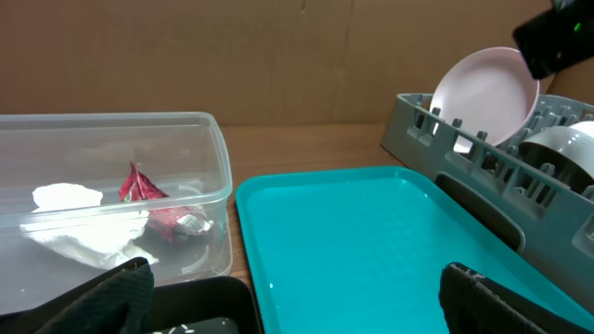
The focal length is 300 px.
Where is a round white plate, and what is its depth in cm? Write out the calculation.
Position in the image: (485, 96)
Edges: (450, 70), (532, 111)
Size in the image = sqrt((532 - 450)^2 + (111 - 70)^2) = 92 px
True size ≈ 16.1 cm
Distance from the camera = focal length * true size / size in the image = 300 * 16.1 / 92 = 52.5 cm
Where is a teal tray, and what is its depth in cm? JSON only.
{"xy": [355, 232], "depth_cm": 37.1}
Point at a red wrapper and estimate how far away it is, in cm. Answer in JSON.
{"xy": [176, 222], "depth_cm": 24.8}
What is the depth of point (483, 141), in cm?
40.9
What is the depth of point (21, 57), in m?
0.46
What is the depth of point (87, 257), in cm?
26.7
